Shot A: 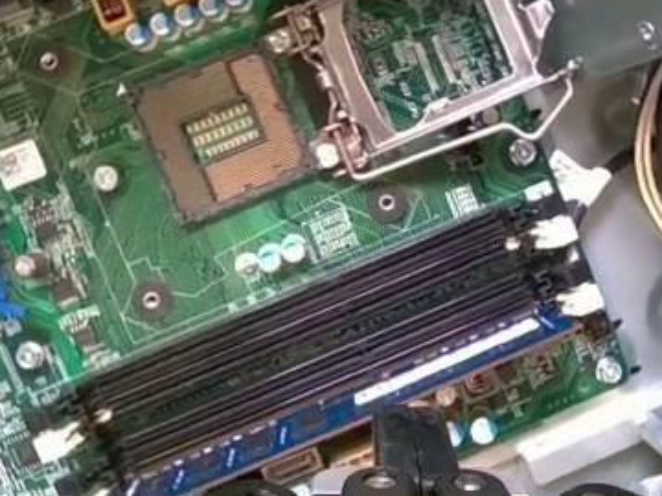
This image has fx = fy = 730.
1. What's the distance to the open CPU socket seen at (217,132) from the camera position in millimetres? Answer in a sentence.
Looking through the camera, the open CPU socket seen at (217,132) is about 212 mm away.
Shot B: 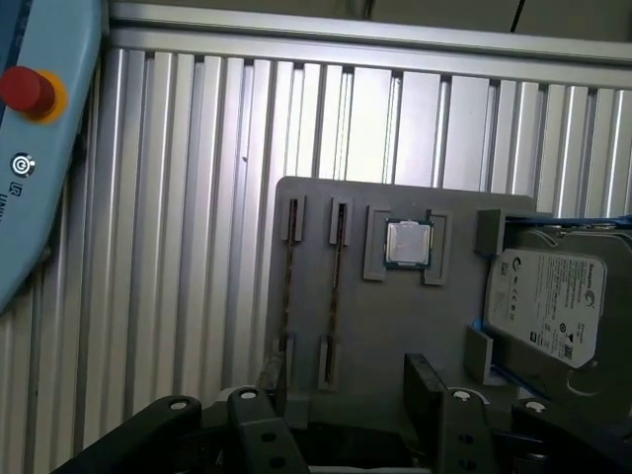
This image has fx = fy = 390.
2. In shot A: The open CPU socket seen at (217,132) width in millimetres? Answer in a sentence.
The width across the open CPU socket seen at (217,132) works out to 40 mm.
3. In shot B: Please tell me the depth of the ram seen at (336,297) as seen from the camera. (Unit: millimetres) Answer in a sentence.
From where the picture was taken, the ram seen at (336,297) is about 304 mm away.
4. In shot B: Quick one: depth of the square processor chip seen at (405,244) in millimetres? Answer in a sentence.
As far as I can tell, the square processor chip seen at (405,244) is 295 mm from the camera.
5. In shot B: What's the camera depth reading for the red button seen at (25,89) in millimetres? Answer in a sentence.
The range from the camera to the red button seen at (25,89) is 247 mm.
